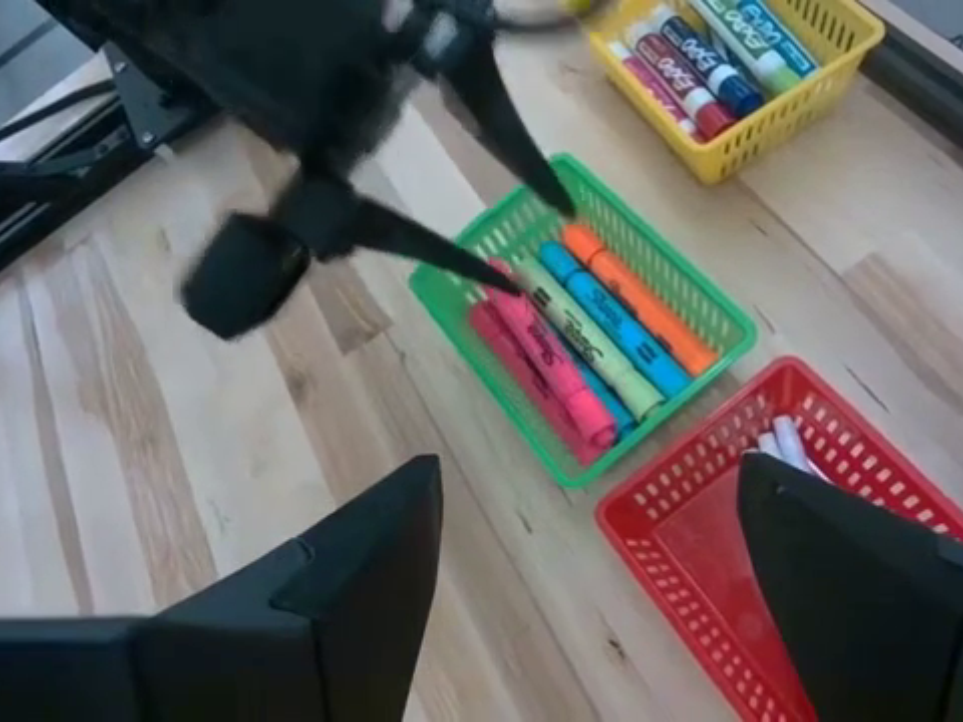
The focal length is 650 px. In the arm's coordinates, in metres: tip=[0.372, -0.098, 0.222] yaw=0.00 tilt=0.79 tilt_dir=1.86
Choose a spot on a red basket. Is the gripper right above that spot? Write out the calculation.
Red basket: pixel (703, 526)
Going straight down, the gripper lands at: (686, 577)
Error right in the picture ≈ 0.010 m
Error up in the picture ≈ 0.024 m
Picture right, in the arm's axes = (cos(yaw), sin(yaw)) = (cos(0.00), sin(0.00)) = (1.000, 0.000)
Picture up, in the arm's axes = (-sin(yaw), cos(yaw)) = (0.000, 1.000)
Move = error right × picture right + error up × picture up = 0.010 × (1.000, 0.000) + 0.024 × (0.000, 1.000) = (0.010, 0.024) m
New position = tip + move = (0.372, -0.098) + (0.010, 0.024) = (0.382, -0.074) m
Length of the move = √(0.010² + 0.024²) = 0.026 m
Lined up (within 0.02 m)? 0.026 ≥ 0.02, so no
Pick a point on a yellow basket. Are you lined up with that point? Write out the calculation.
Yellow basket: pixel (737, 71)
Going straight down, the gripper lands at: (686, 577)
Error right in the picture ≈ 0.056 m
Error up in the picture ≈ 0.273 m
Picture right, in the arm's axes = (cos(yaw), sin(yaw)) = (cos(0.00), sin(0.00)) = (1.000, 0.000)
Picture up, in the arm's axes = (-sin(yaw), cos(yaw)) = (0.000, 1.000)
Move = error right × picture right + error up × picture up = 0.056 × (1.000, 0.000) + 0.273 × (0.000, 1.000) = (0.056, 0.273) m
New position = tip + move = (0.372, -0.098) + (0.056, 0.273) = (0.428, 0.175) m
Length of the move = √(0.056² + 0.273²) = 0.279 m
Lined up (within 0.02 m)? 0.279 ≥ 0.02, so no
